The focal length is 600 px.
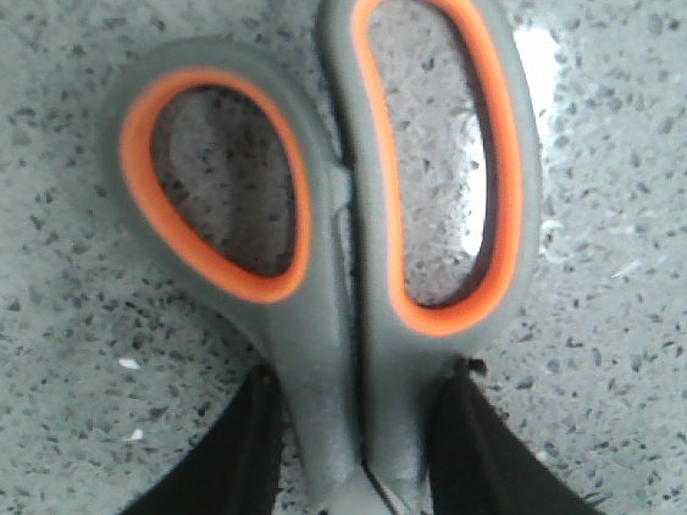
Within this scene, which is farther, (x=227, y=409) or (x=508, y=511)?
(x=227, y=409)

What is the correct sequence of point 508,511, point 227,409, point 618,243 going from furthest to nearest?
point 618,243, point 227,409, point 508,511

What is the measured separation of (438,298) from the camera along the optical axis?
12.2 centimetres

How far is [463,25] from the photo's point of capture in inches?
4.22

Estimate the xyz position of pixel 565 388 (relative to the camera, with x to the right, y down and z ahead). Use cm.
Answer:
(4.6, 2.7, 12.5)

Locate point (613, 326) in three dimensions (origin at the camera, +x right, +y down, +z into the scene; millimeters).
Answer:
(55, 14, 122)

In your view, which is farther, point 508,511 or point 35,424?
point 35,424

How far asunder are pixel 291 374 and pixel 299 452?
0.017 m

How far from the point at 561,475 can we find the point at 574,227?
54 millimetres

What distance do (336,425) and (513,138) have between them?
0.207 ft

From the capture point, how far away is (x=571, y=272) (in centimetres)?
12.0

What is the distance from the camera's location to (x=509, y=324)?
12.0 centimetres

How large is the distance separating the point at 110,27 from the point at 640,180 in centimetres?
10.4

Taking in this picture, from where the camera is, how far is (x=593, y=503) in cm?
13.1

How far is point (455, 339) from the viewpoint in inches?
4.46

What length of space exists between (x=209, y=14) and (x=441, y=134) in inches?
1.91

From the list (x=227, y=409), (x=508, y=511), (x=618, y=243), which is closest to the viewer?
(x=508, y=511)

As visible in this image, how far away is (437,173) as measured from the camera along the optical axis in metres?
0.116

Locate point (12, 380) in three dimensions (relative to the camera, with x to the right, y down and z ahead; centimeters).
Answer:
(-6.8, 2.5, 12.8)

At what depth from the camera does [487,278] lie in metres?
0.116

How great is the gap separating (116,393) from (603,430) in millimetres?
102

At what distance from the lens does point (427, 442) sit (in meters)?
0.116
